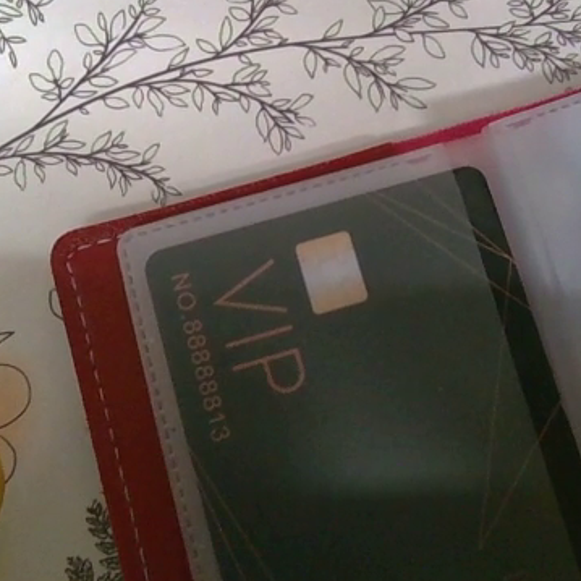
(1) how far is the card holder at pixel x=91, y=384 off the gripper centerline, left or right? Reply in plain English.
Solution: Compared with the fingertips, the card holder at pixel x=91, y=384 sits off to the side by 0.033 m to the left.
